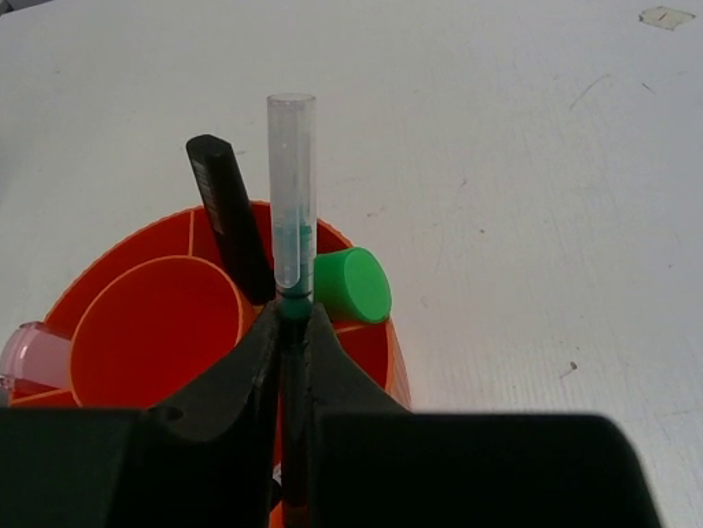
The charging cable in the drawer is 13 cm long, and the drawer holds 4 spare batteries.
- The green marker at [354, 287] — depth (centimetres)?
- The depth is 17.4 centimetres.
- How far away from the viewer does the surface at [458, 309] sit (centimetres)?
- 28.6 centimetres from the camera.
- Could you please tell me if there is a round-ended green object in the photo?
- Yes, there is a green object with a round end.
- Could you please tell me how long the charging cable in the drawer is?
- The charging cable in the drawer is 13 cm long.
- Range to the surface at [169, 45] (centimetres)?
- Maybe 49.5 centimetres.
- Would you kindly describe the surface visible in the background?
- It is a whitish surface with some scuffs and small marks.
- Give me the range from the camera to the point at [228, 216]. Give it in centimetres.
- 20.8 centimetres.
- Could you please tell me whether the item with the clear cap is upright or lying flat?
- Upright
